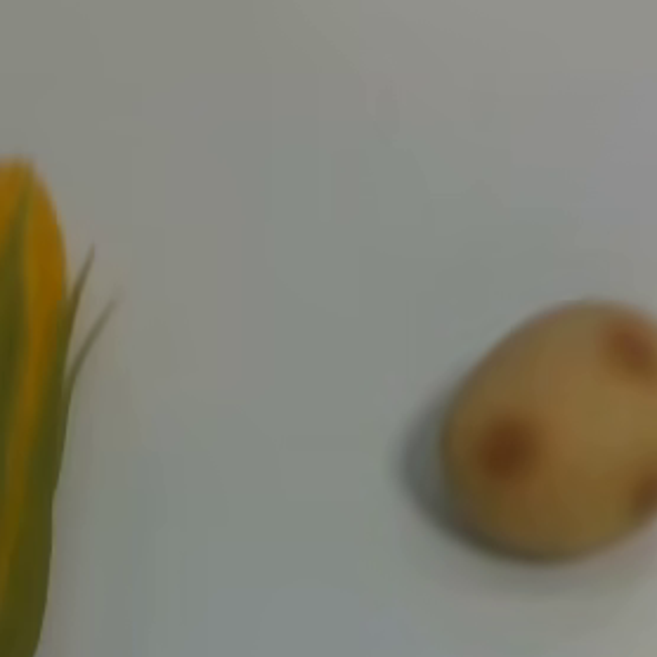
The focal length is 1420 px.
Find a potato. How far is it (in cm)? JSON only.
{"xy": [573, 428], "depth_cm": 37.4}
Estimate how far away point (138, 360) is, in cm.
45.0
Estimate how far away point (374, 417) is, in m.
0.438
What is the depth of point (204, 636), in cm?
40.0
